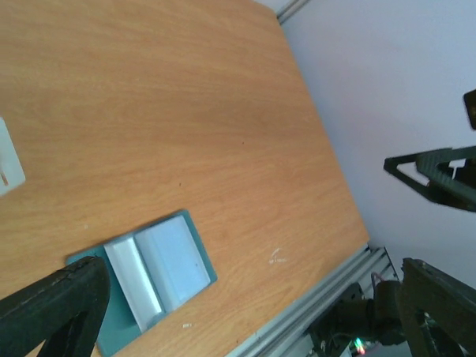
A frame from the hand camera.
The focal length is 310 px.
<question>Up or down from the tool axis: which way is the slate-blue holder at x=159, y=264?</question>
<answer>down</answer>
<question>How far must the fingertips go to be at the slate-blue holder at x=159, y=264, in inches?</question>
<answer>11.6 in</answer>
